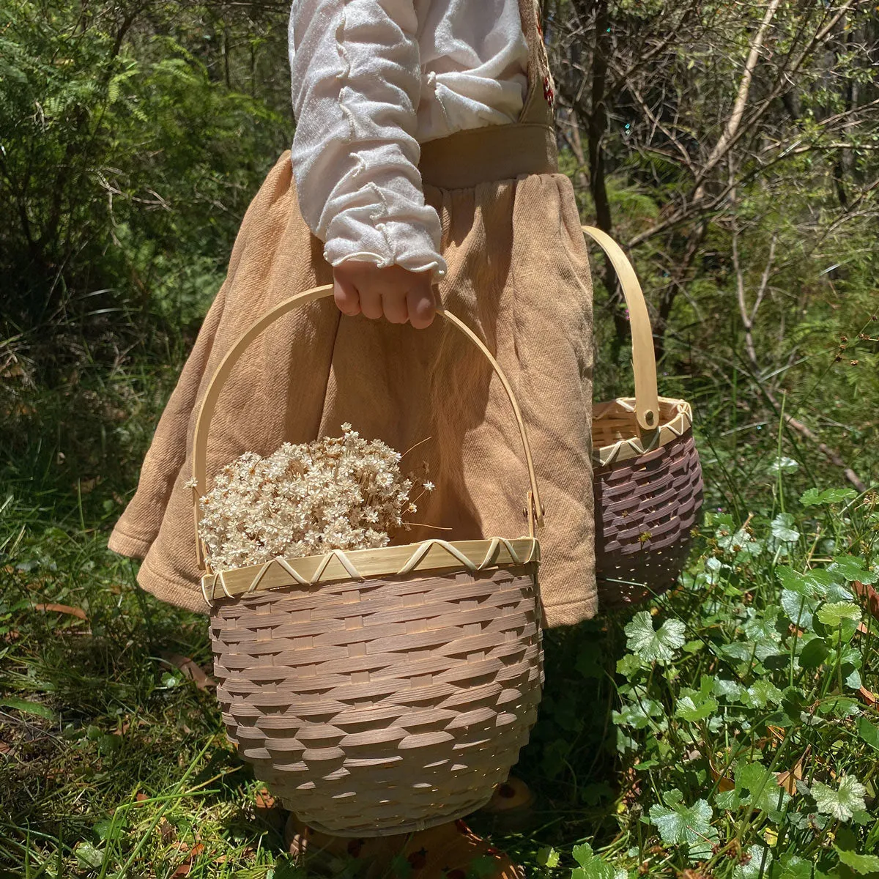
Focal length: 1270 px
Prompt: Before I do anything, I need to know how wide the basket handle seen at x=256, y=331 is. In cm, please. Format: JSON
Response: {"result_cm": 19.4}

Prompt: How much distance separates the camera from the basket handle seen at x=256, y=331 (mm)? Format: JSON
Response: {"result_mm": 777}

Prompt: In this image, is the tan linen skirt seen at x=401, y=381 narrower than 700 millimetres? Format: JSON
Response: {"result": true}

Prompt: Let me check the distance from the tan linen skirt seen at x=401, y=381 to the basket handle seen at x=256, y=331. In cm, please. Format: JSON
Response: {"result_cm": 13.9}

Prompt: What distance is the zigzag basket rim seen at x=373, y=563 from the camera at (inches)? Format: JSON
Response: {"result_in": 27.0}

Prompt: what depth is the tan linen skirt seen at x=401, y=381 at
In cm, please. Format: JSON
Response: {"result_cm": 88.3}

